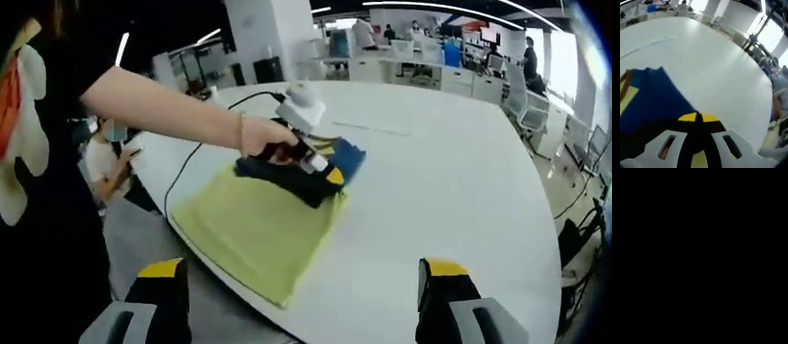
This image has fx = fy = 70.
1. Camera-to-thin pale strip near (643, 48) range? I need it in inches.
7.1 inches
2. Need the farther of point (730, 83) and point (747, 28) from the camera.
Point (747, 28)
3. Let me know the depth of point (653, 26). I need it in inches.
11.5 inches
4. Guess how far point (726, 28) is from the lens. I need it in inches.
135.7 inches
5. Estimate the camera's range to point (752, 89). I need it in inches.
10.1 inches
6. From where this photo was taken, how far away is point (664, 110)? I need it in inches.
4.7 inches
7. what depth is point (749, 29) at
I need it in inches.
107.2 inches
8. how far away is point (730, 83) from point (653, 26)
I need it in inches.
21.9 inches
